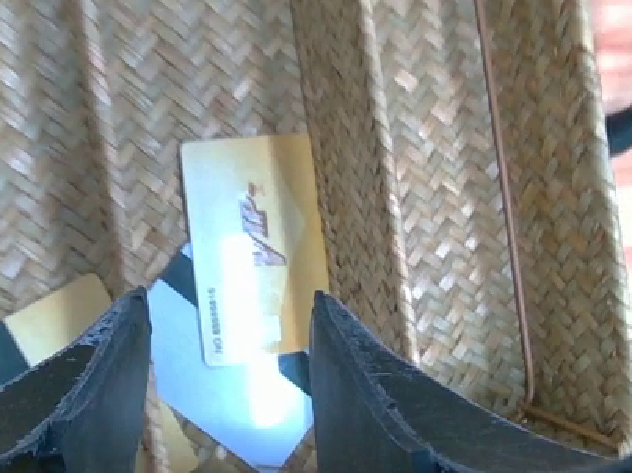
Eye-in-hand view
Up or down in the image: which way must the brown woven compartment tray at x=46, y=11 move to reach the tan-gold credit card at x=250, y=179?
Down.

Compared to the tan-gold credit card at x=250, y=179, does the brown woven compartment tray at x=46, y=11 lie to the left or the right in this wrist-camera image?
Left.

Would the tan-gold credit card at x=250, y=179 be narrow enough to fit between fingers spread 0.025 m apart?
No.

